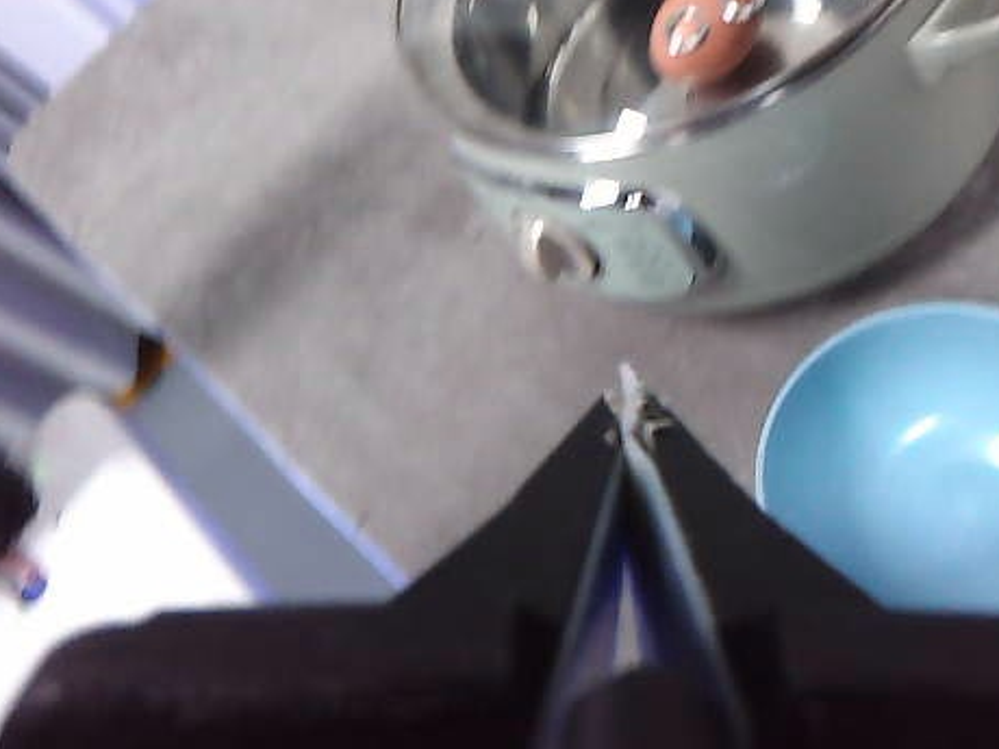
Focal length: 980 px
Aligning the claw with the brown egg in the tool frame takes 2.8 cm to the right and 2.3 cm up.
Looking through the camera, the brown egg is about 32.8 cm away.
